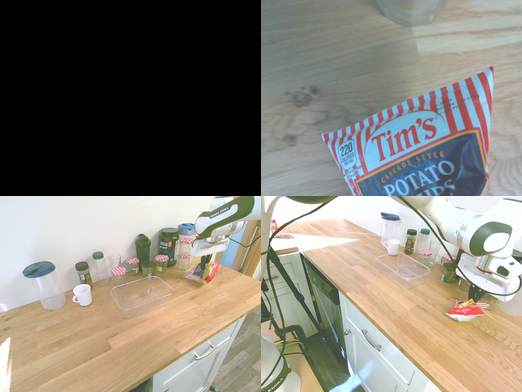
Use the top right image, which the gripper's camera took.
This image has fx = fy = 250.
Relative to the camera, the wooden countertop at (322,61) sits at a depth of 24.4 centimeters.
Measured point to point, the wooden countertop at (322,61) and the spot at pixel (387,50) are 6.4 centimeters apart.
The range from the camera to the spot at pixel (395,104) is 24.3 centimeters.
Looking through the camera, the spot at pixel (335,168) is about 23.3 centimeters away.
